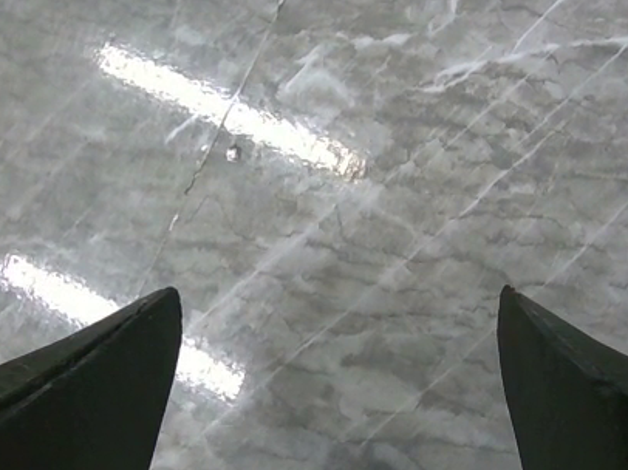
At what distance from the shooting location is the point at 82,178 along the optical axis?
21.0cm

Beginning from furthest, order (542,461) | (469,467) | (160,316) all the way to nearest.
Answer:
(469,467)
(160,316)
(542,461)

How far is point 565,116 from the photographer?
189mm

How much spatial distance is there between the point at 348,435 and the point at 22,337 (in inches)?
4.47

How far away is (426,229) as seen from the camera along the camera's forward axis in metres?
0.193

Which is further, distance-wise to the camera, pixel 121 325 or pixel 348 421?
pixel 348 421

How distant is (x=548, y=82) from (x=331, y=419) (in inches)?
5.07

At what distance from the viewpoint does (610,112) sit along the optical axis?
0.615 feet

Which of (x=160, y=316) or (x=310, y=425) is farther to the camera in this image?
(x=310, y=425)

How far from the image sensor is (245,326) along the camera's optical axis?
0.655 feet

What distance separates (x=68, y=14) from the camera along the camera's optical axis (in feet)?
0.702

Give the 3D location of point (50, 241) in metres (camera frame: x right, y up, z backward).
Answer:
(-0.088, -0.002, -0.210)

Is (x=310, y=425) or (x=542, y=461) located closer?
(x=542, y=461)

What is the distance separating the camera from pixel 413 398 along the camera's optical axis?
191mm

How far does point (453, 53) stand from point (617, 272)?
0.287ft

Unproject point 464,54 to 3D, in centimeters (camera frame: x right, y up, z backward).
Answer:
(4.9, 5.9, -19.5)

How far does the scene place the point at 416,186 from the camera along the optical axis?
0.638ft

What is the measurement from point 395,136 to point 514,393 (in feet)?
0.315

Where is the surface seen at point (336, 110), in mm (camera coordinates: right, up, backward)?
(8, 41, -199)

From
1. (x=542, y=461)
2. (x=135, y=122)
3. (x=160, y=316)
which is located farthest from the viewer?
(x=135, y=122)

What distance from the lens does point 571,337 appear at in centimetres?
10.7

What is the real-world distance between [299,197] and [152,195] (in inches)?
1.94

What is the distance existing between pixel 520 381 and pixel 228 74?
13.7 centimetres
